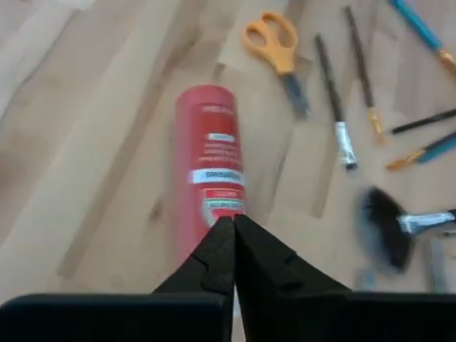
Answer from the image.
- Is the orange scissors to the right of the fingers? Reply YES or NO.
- YES
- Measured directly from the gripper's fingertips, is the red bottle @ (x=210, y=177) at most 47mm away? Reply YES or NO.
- NO
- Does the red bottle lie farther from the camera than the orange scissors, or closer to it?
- Closer
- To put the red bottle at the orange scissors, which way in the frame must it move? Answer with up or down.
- Up
